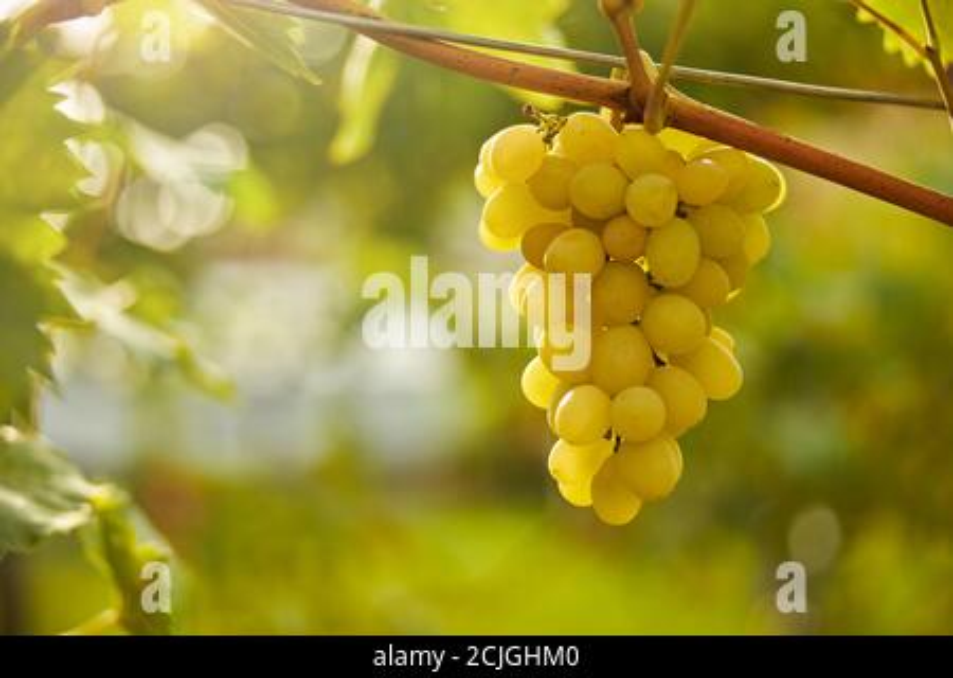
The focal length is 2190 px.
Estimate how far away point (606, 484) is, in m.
0.843
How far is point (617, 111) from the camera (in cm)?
82.3
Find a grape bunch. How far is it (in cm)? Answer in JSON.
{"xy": [632, 295], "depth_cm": 82.7}
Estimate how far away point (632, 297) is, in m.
0.827
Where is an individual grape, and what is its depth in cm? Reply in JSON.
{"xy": [714, 369], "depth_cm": 84.6}
